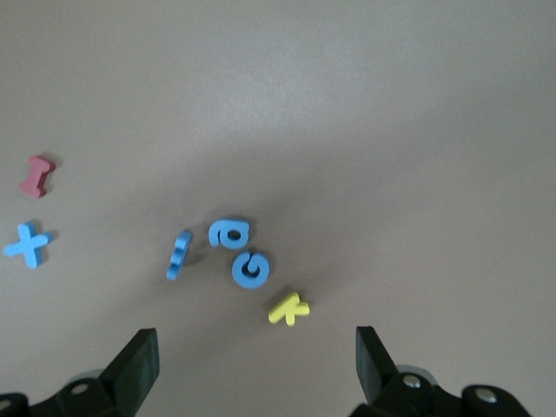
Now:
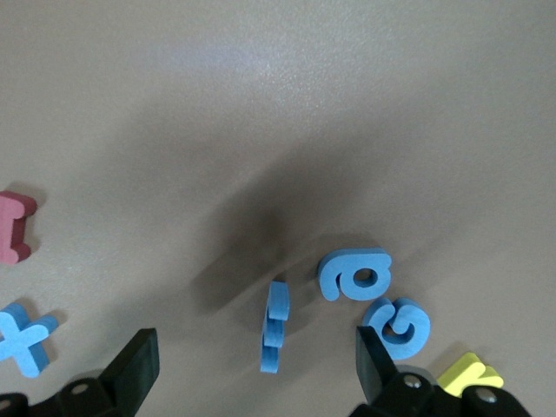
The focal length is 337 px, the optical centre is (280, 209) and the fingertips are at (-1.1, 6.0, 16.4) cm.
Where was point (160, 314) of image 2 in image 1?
[113, 241]
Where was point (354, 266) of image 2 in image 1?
[228, 227]
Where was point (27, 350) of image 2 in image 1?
[32, 250]
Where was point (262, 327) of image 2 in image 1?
[172, 254]
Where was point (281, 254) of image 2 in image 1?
[190, 216]
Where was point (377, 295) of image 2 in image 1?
[240, 246]
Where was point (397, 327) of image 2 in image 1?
[250, 267]
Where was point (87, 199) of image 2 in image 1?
[85, 168]
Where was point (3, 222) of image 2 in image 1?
[36, 173]
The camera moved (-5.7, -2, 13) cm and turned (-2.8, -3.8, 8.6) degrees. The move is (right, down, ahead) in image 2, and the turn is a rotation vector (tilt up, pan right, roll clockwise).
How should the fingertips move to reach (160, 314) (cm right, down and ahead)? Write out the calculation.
In image 1: (113, 241)
Lens distortion: small
Corrected for the turn = (113, 241) rotated by (2.8, 3.8, -8.6) degrees = (146, 246)
Parallax in y = 246 - 314 = -68 px
Pixels from centre = 246 - 209 = 37 px
Depth = (focal length * move down - pixels from centre * move ahead) / parallax = (337 * (-2) - 37 * 13) / (-68) = (-674 - 481) / (-68) = -1155 / (-68) = 17.0 cm
Right of the camera = (x - centre x) * depth / focal length = (160 - 280) * 17.0 / 337 = -6.1 cm
Down from the camera = (y - centre y) * depth / focal length = (314 - 209) * 17.0 / 337 = 5.3 cm
From the fingertips = (right, down, depth) - fingertips = (-6.1, 5.3, 17.0) - (-1.1, 6.0, 16.4) = (-5.0, -0.7, 0.6) cm
Is that point where the fingertips would close? no
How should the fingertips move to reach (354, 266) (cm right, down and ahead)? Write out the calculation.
In image 1: (228, 227)
Lens distortion: small
Corrected for the turn = (228, 227) rotated by (2.8, 3.8, -8.6) degrees = (253, 216)
Parallax in x = 253 - 354 = -101 px
Pixels from centre = 253 - 280 = -27 px
Depth = (focal length * move right - pixels from centre * move ahead) / parallax = (337 * (-5.7) - (-27) * 13) / (-101) = (-1920.9 - (-351)) / (-101) = -1569.9 / (-101) = 15.5 cm
Right of the camera = (x - centre x) * depth / focal length = (354 - 280) * 15.5 / 337 = 3.4 cm
Down from the camera = (y - centre y) * depth / focal length = (266 - 209) * 15.5 / 337 = 2.6 cm
From the fingertips = (right, down, depth) - fingertips = (3.4, 2.6, 15.5) - (-1.1, 6.0, 16.4) = (4.5, -3.4, -0.9) cm
Is that point where the fingertips would close? no
